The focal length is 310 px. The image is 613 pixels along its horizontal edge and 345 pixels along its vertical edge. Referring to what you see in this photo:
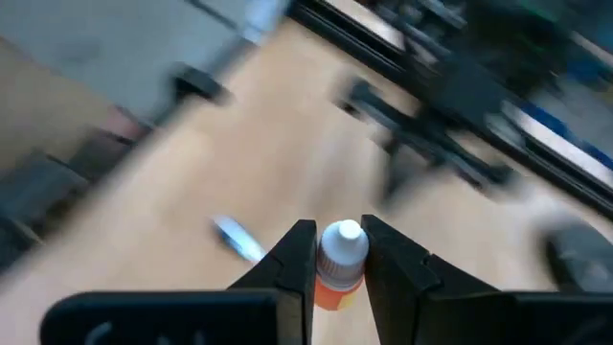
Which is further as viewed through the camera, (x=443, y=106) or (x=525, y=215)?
(x=525, y=215)

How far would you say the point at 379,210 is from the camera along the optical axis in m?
0.35

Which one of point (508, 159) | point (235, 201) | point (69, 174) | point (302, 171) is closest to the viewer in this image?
point (69, 174)

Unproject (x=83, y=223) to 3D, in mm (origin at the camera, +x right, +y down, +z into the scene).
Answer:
(-170, 38, 232)

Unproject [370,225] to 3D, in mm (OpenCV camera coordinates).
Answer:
(19, 16, 95)

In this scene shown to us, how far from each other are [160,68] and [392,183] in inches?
52.54

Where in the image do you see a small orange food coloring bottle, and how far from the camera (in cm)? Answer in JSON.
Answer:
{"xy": [337, 273], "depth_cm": 9.4}

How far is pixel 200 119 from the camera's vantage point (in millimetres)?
324

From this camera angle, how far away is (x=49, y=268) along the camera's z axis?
0.691ft

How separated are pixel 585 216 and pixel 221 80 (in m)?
0.62

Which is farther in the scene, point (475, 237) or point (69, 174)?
point (475, 237)

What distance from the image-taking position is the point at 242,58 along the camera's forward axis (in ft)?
1.30

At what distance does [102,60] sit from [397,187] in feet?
4.48

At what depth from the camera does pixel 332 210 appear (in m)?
0.33

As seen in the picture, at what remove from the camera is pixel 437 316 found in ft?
0.17

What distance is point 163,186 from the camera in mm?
272

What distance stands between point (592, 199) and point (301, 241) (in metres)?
0.67

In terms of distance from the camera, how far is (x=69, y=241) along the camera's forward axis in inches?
8.80

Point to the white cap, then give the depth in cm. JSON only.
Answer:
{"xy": [343, 240], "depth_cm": 9.2}
